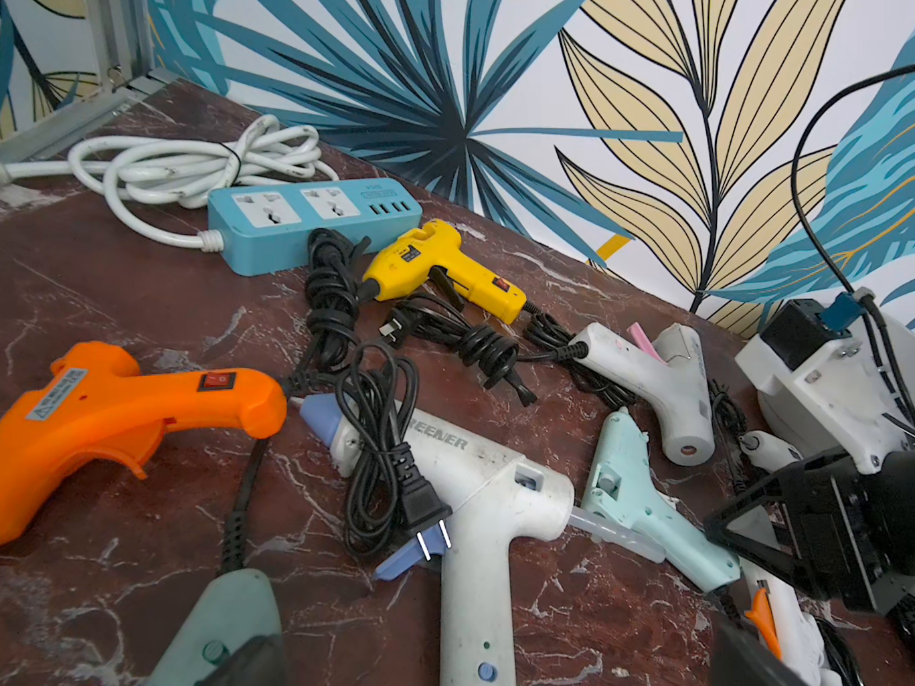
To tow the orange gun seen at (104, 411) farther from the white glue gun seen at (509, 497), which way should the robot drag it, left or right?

left

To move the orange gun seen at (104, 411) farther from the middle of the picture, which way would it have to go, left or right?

left

